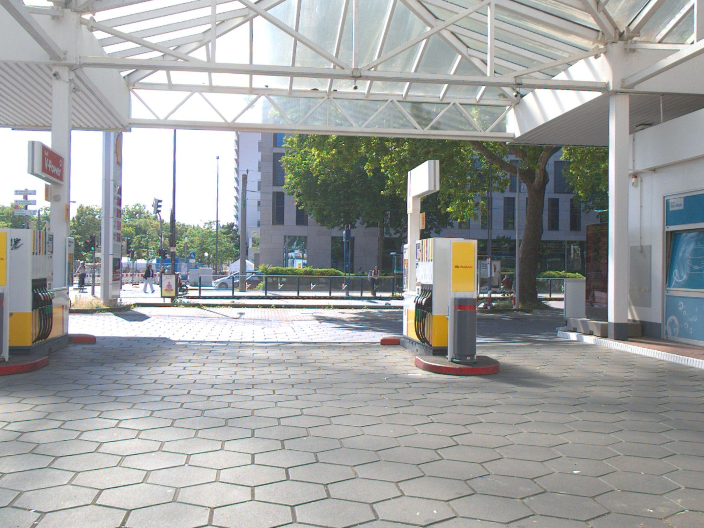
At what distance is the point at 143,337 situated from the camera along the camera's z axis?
1547cm

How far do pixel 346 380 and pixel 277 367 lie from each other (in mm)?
1595

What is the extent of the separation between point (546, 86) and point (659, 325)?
5.22 m

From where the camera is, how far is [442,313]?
11.8 meters

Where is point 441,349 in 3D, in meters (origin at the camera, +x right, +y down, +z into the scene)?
(1.45, 1.32, 11.81)

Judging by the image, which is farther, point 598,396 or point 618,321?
point 618,321

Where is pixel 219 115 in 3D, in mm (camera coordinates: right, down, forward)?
(-3469, -3698, 19087)

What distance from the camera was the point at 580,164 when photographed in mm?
35010

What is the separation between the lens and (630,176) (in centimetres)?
1622

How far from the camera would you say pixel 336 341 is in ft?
49.7

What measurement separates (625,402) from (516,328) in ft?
35.8

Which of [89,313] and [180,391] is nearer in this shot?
[180,391]

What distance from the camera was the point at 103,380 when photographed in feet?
31.3

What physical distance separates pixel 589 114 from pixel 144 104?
36.3ft

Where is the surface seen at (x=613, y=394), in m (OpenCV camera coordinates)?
(3.12, 1.49, 8.73)

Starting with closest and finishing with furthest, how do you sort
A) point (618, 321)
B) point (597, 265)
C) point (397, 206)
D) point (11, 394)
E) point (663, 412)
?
point (663, 412)
point (11, 394)
point (618, 321)
point (597, 265)
point (397, 206)

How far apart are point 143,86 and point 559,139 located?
37.3ft

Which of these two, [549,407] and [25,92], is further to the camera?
[25,92]

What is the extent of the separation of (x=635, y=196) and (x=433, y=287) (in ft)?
21.6

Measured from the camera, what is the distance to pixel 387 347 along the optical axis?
45.3 feet

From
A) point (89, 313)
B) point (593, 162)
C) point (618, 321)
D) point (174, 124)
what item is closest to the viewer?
point (618, 321)

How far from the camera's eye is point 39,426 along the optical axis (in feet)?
21.7

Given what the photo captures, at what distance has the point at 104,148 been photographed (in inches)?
981
